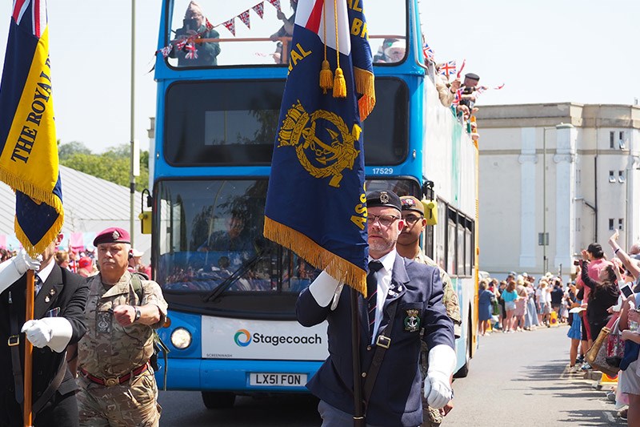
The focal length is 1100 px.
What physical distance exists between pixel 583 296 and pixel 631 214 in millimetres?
56522

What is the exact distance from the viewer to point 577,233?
2717 inches

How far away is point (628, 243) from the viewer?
71.6 m

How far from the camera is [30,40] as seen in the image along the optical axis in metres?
7.34

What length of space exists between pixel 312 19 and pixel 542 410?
354 inches

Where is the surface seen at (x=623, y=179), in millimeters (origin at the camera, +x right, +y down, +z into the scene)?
(19450, -2204, 70438)

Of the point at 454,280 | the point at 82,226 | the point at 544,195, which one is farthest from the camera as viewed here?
the point at 544,195

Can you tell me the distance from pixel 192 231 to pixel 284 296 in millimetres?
1099

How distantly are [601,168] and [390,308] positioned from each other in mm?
66964

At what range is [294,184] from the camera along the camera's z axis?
5195 millimetres

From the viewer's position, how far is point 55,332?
629 cm

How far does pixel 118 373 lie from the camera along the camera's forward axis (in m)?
7.25

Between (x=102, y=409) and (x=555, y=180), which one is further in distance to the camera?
(x=555, y=180)

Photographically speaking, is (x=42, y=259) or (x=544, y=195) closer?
(x=42, y=259)

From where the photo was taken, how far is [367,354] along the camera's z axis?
16.6ft

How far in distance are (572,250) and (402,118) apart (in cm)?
5814

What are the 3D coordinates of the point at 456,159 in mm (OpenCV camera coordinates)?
(1810, -711, 14586)

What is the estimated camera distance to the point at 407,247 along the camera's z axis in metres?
7.40

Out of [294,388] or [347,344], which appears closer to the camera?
[347,344]

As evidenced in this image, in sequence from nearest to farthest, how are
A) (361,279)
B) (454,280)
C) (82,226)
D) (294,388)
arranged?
(361,279), (294,388), (454,280), (82,226)

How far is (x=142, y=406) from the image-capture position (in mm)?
7305

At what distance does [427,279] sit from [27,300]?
102 inches

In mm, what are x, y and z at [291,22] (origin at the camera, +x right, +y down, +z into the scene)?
(-289, -1947, 11195)
